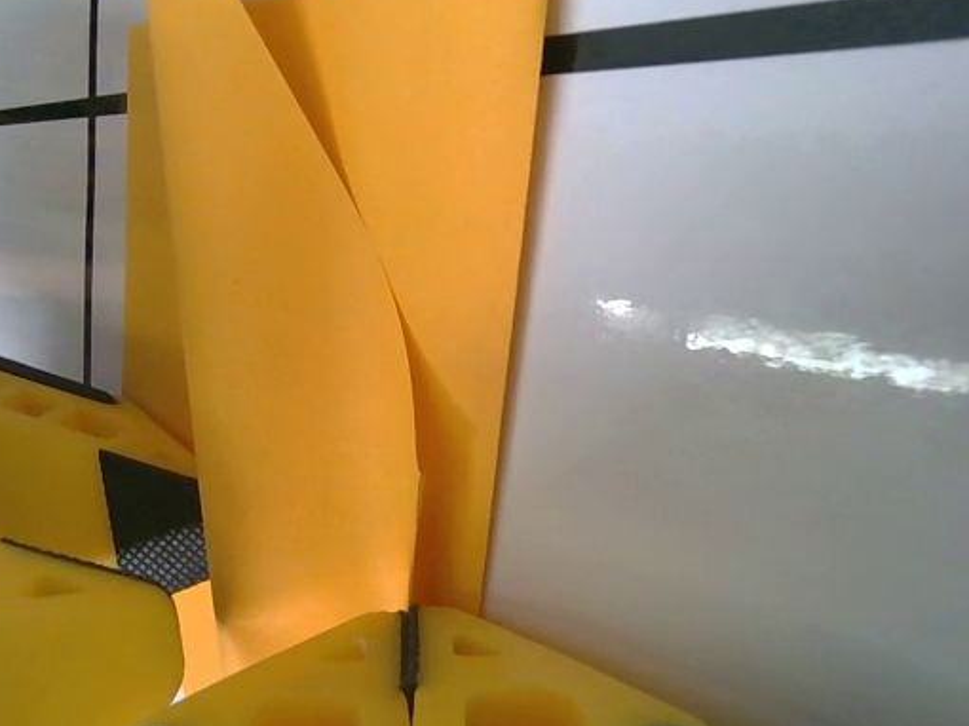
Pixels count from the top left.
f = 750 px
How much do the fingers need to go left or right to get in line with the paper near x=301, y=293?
1.5 cm to the left.
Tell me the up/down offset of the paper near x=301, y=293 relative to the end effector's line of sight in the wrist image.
3.8 cm up.
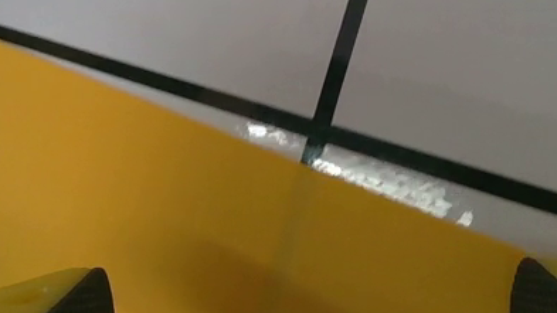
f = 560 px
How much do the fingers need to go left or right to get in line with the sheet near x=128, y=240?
4.0 cm to the left.
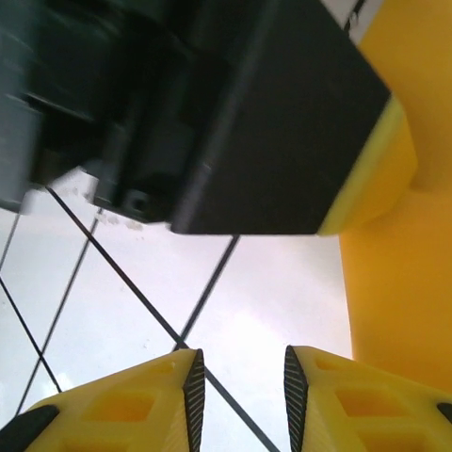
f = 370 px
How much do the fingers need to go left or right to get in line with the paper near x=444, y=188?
6.5 cm to the right.
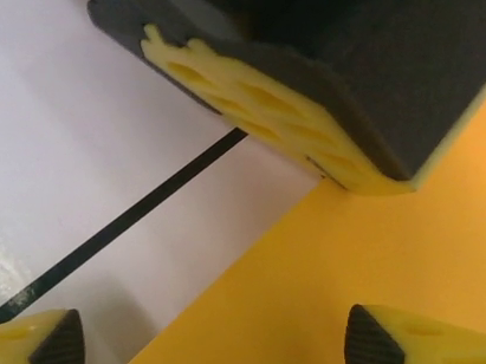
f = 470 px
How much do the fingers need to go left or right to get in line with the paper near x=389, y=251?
5.1 cm to the right.
